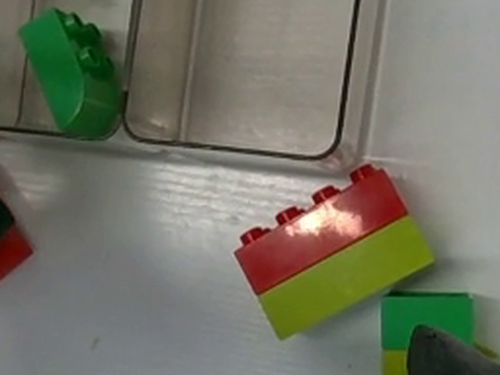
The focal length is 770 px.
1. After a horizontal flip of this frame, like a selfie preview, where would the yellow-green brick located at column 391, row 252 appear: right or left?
Left
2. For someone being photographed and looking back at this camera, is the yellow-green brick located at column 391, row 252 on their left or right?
Left
